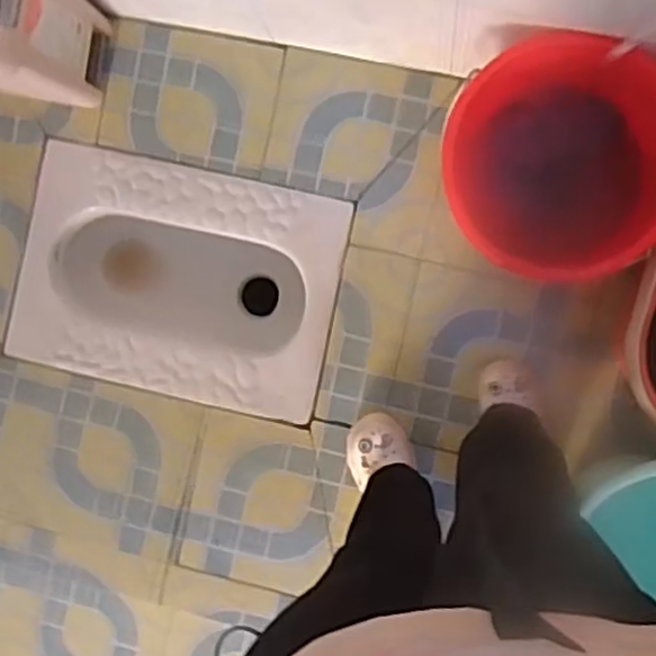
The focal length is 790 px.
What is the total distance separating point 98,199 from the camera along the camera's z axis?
1.467 m

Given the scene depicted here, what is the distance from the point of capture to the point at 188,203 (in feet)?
4.806

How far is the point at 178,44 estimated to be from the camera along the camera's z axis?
4.778 feet

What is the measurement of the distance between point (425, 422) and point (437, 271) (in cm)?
26.7

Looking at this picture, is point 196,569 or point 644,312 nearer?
point 644,312

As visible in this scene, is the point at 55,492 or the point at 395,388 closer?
the point at 395,388

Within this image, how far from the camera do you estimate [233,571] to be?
1.472 metres

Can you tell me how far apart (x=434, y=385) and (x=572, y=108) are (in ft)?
1.756

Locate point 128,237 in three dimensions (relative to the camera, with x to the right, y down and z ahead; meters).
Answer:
(-0.397, -0.180, 1.587)

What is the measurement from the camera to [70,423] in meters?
1.534

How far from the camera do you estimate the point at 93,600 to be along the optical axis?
1.607 metres

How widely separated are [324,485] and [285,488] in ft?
0.240

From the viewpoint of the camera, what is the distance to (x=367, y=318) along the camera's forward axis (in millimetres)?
1432

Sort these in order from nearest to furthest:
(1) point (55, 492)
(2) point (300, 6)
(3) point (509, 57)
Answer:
(3) point (509, 57)
(2) point (300, 6)
(1) point (55, 492)

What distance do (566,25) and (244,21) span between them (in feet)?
1.942

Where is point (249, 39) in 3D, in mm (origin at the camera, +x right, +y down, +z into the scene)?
(-139, -507, 1405)

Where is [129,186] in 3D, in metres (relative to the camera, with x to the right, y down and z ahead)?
(-0.366, -0.262, 1.475)

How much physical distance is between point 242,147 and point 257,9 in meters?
0.241

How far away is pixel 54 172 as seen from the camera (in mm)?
1490

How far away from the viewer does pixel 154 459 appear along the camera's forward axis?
4.828 feet

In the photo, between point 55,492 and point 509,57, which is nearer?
point 509,57

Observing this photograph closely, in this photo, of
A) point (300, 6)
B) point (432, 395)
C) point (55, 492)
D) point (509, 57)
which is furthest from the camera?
point (55, 492)

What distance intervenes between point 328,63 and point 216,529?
86.8 centimetres
